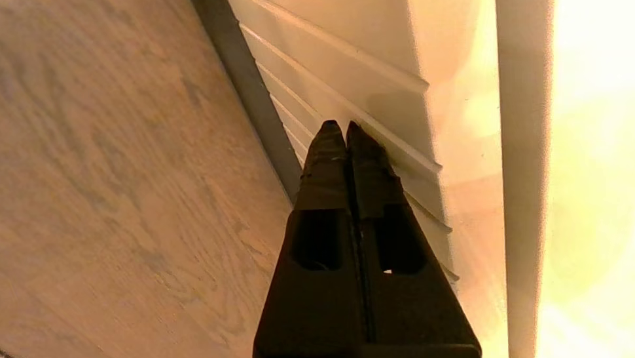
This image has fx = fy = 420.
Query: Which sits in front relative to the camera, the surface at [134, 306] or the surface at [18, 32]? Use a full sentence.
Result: Of the surface at [18, 32] and the surface at [134, 306], the one nearer the lens is the surface at [18, 32].
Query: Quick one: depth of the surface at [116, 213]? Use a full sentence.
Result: Along the camera's viewing axis, the surface at [116, 213] is 53.7 centimetres out.
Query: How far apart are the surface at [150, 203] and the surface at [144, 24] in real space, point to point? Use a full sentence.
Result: The real-world distance between the surface at [150, 203] and the surface at [144, 24] is approximately 23.1 centimetres.
